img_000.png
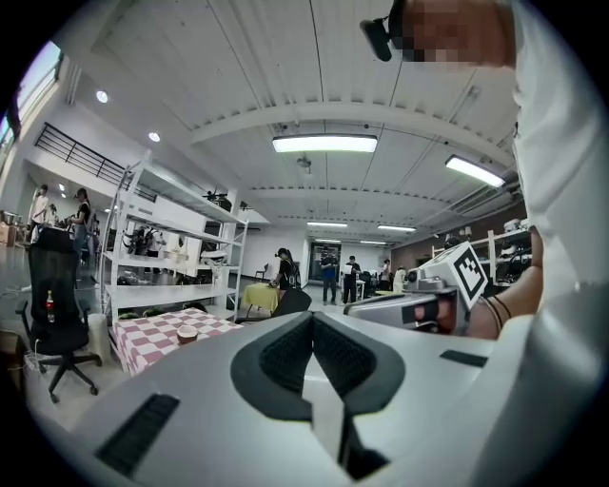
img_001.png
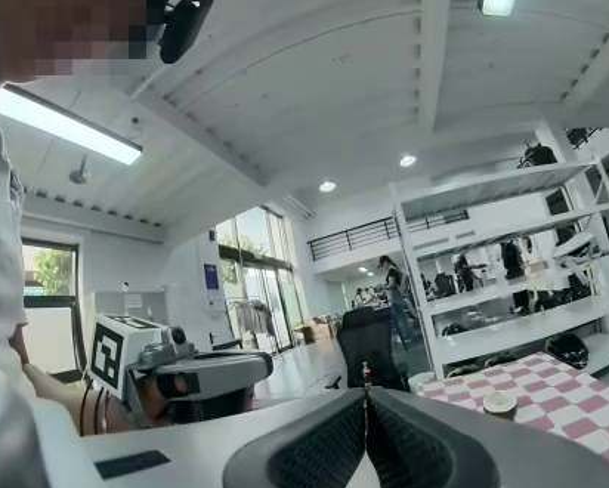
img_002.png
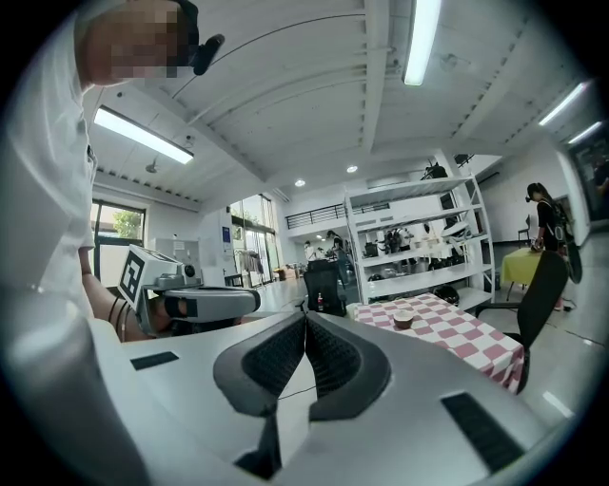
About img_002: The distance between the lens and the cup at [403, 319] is 0.57m.
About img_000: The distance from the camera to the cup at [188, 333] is 0.48m.
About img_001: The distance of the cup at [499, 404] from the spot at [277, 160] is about 2.72m.
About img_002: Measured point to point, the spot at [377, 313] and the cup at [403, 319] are 0.25m apart.
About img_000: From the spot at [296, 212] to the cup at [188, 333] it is 4.45m.
